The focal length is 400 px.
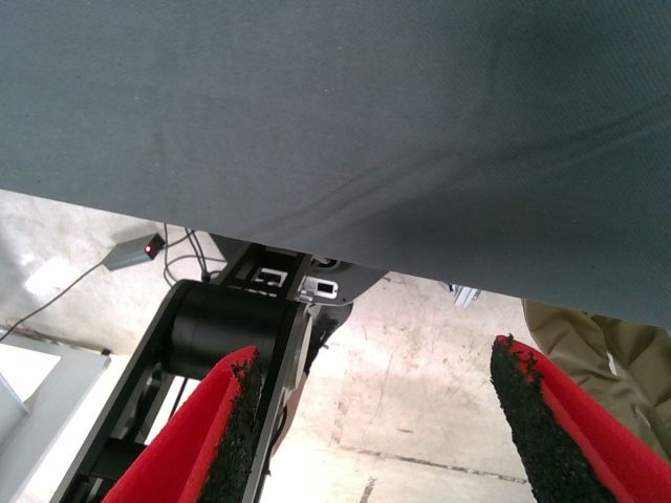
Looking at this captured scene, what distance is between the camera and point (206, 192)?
0.182 m

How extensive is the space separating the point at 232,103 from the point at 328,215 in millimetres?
61

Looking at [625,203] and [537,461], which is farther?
[625,203]

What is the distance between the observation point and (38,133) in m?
0.176

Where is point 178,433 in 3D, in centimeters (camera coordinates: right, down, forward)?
(-2.7, 3.1, 6.7)

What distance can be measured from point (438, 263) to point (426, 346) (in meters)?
1.483

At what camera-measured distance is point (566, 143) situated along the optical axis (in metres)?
0.145

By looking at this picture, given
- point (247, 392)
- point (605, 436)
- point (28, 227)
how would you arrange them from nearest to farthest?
point (605, 436)
point (247, 392)
point (28, 227)

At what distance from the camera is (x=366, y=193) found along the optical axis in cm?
17.1

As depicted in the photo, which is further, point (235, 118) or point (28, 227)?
point (28, 227)

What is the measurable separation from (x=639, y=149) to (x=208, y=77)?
15.9 cm

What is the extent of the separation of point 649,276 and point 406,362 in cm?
157.1

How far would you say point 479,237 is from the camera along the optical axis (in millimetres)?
177

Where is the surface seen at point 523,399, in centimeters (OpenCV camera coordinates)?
(3.6, 3.0, 7.9)

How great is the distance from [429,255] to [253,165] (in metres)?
0.088

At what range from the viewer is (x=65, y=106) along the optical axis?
6.51 inches

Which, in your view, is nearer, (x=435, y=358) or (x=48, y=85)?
(x=48, y=85)

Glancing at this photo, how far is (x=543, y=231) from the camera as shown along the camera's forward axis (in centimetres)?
17.0

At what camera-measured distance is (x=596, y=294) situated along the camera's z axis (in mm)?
187

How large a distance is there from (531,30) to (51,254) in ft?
6.088

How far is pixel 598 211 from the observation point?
0.160 meters

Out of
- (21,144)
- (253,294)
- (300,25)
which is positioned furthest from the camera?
(253,294)

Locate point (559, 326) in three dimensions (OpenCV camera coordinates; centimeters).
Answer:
(54.7, 20.0, 100.4)
